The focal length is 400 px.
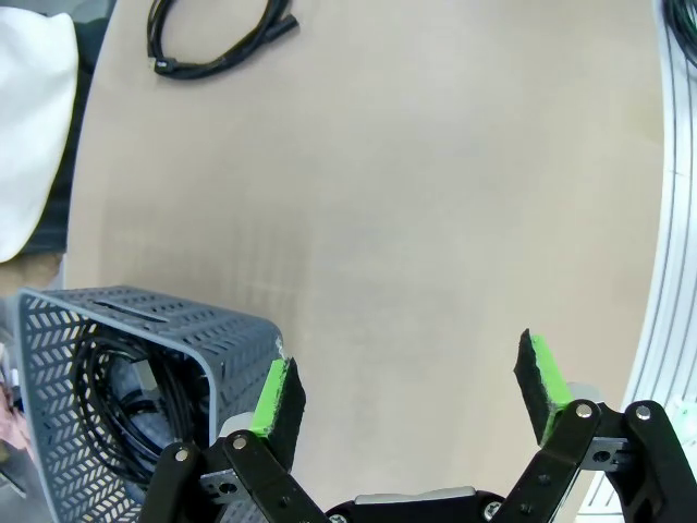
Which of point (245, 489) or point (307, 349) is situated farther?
point (307, 349)

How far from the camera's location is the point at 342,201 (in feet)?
1.023

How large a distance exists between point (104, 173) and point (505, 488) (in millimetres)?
512

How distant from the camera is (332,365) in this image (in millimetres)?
324

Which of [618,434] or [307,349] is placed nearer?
[618,434]

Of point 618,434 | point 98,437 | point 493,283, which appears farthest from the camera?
point 98,437

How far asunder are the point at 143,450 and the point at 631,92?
0.585 m

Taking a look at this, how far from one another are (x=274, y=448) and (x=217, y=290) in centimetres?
26.3

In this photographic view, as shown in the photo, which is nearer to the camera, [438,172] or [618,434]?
[618,434]

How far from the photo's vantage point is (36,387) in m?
0.274

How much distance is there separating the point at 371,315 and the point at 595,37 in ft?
1.026

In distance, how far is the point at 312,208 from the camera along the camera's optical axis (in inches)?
12.50

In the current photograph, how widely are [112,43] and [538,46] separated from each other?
1.489 feet

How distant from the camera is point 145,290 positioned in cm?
35.9

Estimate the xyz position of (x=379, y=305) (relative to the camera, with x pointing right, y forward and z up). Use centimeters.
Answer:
(2.4, 31.2, -3.0)

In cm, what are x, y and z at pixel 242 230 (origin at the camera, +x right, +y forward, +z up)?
(-9.3, 33.2, 3.2)

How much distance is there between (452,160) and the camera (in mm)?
291

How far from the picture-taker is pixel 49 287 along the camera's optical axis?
40.0 cm

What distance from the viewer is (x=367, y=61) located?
0.298 metres

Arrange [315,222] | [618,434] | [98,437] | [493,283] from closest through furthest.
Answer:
[618,434]
[493,283]
[315,222]
[98,437]

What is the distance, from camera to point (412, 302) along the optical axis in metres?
0.306

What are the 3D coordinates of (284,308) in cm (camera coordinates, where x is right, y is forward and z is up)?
(-5.5, 32.9, -3.4)

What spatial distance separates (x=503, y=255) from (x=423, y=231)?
6.6 cm
